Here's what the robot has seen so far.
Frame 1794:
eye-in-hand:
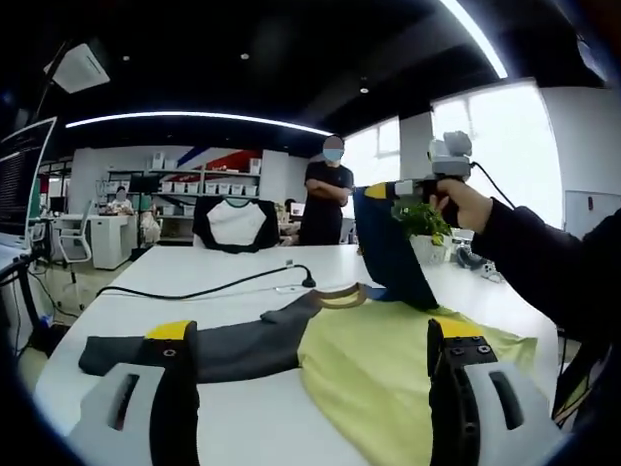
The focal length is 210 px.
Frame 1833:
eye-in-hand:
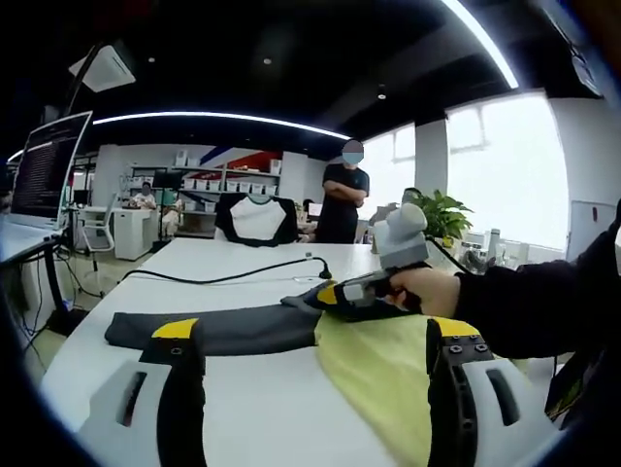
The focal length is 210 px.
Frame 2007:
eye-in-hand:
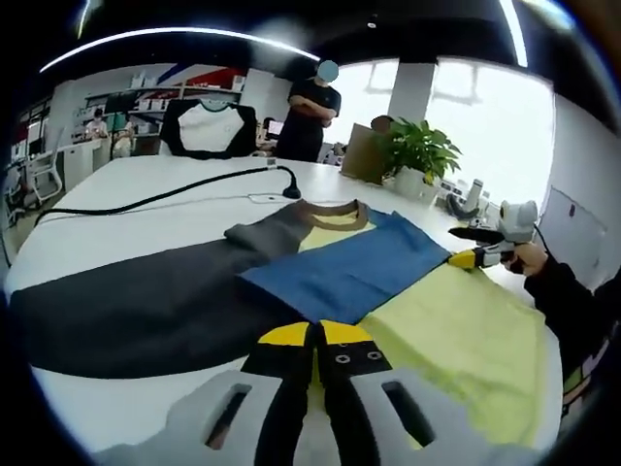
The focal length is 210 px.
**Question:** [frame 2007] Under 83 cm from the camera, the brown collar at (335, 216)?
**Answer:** yes

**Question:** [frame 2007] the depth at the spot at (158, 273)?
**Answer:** It's about 13.2 cm away.

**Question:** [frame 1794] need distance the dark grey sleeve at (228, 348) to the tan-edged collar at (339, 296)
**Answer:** Somewhere around 28.2 cm.

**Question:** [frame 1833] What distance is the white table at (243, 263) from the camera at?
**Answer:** 62.2 cm.

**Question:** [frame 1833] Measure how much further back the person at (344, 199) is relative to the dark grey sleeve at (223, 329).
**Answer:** By about 155.9 cm.

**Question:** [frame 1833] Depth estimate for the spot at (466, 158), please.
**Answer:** The depth is 204.6 cm.

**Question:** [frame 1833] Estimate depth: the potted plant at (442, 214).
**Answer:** It's roughly 83.7 cm from the lens.

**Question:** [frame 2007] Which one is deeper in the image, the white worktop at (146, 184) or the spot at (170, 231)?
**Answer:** That would be the white worktop at (146, 184).

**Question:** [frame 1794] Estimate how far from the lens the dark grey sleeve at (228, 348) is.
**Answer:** Around 24.3 cm.

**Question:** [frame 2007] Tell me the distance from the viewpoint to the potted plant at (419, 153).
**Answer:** Roughly 74.0 cm.

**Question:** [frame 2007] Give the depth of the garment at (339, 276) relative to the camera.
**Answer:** About 18.1 cm from the camera.

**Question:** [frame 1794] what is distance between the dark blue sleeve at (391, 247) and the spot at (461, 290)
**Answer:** Roughly 35.9 cm in a straight line.

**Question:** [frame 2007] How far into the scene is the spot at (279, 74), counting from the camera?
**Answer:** About 396.3 cm from the camera.

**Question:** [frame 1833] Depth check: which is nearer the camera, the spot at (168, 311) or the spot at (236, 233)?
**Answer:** The spot at (168, 311) is in front.

